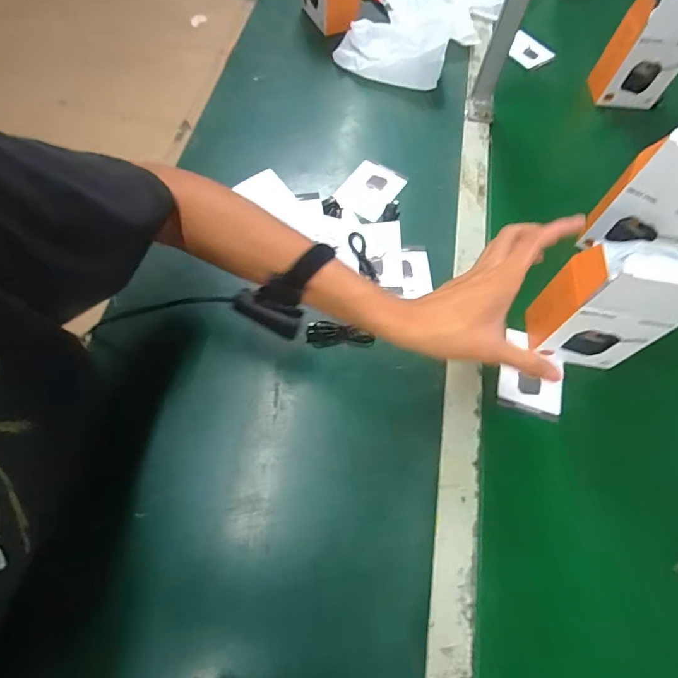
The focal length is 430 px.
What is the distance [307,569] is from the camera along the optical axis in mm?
395

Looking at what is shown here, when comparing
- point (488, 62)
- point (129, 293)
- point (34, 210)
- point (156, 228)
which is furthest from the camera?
point (488, 62)

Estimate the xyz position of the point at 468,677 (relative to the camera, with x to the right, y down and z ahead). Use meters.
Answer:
(0.108, 0.284, 0.363)

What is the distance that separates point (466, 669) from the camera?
365mm

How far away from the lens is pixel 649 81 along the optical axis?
2.201ft

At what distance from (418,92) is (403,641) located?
718 millimetres

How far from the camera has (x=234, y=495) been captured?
410mm

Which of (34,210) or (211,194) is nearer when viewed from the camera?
(34,210)

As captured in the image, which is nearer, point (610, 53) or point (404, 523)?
point (404, 523)

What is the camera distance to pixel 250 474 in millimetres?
420

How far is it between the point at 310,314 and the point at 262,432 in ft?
0.445

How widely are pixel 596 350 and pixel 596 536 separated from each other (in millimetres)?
221

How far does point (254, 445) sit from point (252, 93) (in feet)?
1.780

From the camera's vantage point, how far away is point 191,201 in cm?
36.2

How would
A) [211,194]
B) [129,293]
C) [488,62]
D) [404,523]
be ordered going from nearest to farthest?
[211,194]
[404,523]
[129,293]
[488,62]

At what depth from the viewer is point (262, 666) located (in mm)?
359

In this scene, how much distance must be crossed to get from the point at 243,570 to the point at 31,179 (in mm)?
343

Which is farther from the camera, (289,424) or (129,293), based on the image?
(129,293)

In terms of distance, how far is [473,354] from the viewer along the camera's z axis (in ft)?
1.192

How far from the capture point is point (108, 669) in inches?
13.97

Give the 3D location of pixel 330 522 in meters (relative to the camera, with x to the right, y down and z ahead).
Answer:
(-0.008, 0.175, 0.412)

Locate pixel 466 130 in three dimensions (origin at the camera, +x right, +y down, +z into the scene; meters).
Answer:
(0.194, -0.317, 0.652)

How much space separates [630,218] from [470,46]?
1.367 ft
